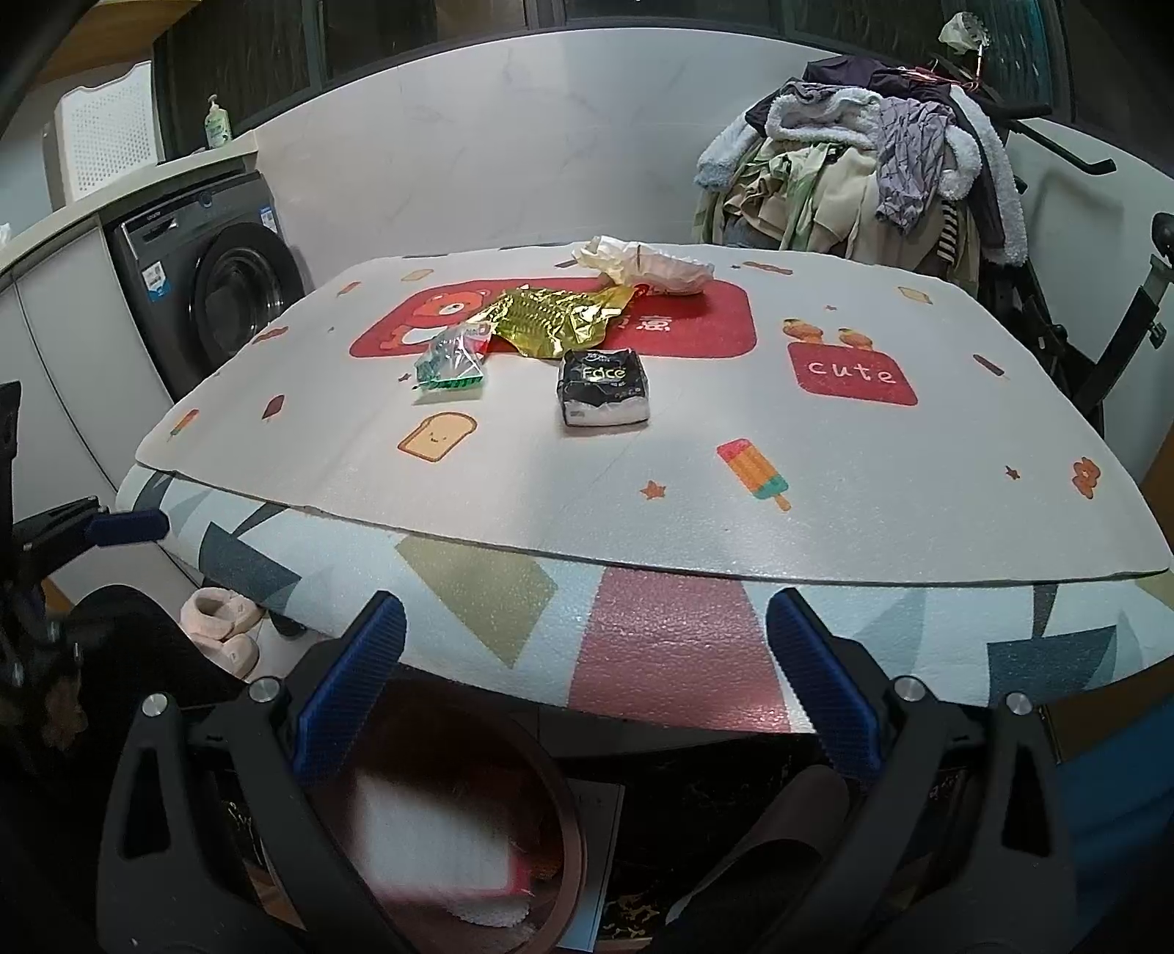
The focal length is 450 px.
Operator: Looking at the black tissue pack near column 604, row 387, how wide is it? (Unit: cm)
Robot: About 5.3 centimetres.
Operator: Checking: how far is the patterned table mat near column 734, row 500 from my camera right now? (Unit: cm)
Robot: About 20.8 centimetres.
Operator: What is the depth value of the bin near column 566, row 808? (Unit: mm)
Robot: About 236 millimetres.
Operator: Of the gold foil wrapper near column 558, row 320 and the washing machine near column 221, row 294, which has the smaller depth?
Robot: The gold foil wrapper.
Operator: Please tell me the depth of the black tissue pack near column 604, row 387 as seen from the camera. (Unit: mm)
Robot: About 259 millimetres.
